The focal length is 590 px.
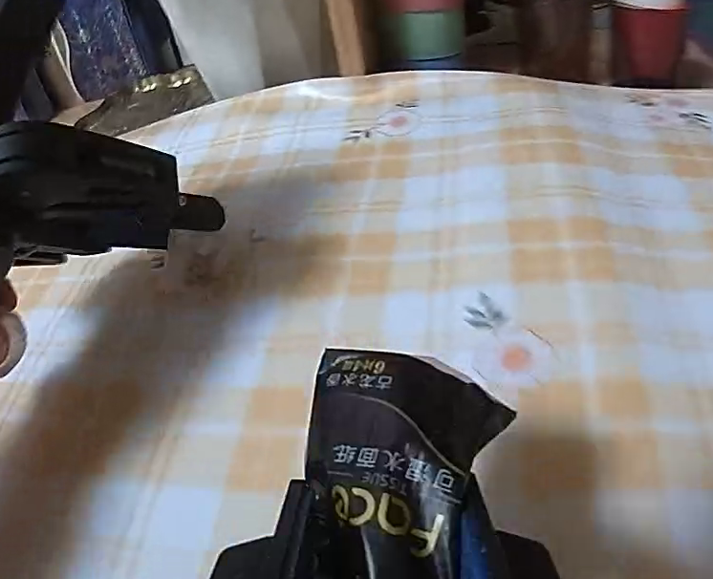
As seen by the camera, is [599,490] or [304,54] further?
[304,54]

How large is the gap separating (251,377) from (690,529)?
17.7cm

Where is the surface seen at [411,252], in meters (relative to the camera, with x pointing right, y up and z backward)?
(0.027, 0.018, -0.287)

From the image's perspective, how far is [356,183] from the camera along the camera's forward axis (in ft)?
1.138

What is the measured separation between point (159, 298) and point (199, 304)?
0.027m

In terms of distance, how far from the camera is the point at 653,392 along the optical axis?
199mm

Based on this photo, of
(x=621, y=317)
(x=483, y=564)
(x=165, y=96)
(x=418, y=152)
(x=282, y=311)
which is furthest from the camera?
(x=165, y=96)

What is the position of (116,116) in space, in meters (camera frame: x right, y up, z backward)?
(-0.284, 0.210, -0.639)

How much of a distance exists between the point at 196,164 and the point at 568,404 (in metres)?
0.313

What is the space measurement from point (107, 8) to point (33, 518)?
0.634m

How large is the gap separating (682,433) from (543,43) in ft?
1.263

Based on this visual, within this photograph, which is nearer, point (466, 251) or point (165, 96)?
point (466, 251)

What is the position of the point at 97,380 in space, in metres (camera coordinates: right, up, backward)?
(-0.122, -0.040, -0.257)

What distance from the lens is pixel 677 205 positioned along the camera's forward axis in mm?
285

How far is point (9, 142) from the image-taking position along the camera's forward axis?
0.553 feet

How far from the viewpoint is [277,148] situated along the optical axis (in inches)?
15.77

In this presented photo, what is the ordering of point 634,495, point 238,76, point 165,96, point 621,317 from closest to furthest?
point 634,495
point 621,317
point 238,76
point 165,96

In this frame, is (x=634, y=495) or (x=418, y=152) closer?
(x=634, y=495)

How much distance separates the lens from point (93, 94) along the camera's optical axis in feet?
2.339

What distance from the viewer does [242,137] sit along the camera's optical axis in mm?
422

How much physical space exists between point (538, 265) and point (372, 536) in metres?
0.186

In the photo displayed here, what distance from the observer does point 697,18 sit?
522mm

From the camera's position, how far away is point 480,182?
322 mm
